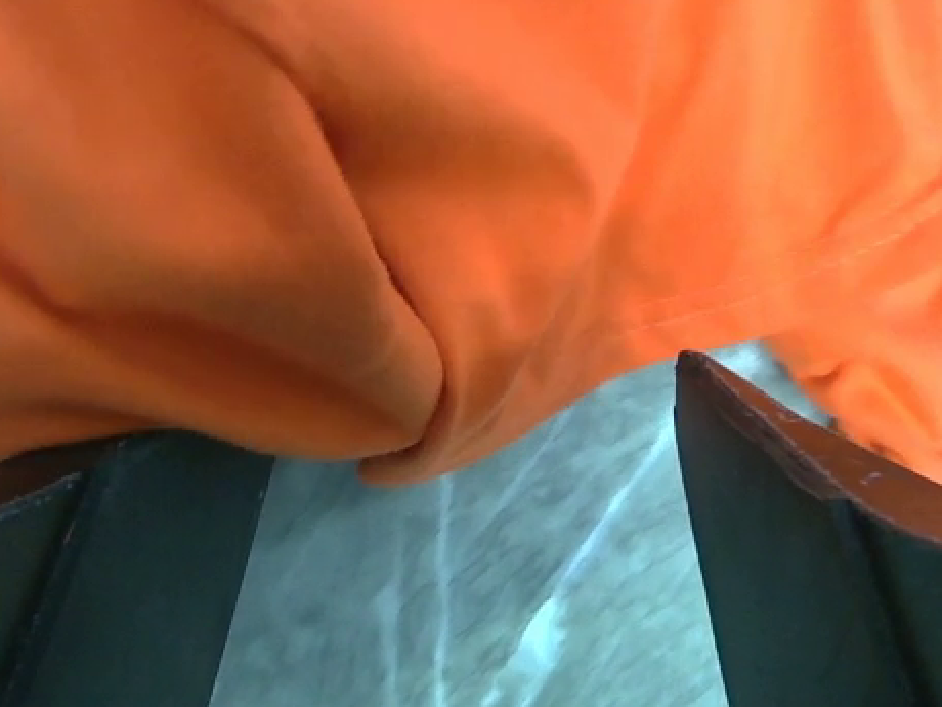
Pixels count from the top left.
fingertips to the orange t-shirt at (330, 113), forward component along the tool axis only? In centimeters, please. Reply in plain English.
0.9 centimetres.
What's the horizontal offset of the orange t-shirt from the tool tip in this view? In centimeters, please. Reply in plain English.
Should be 1.9 centimetres to the left.
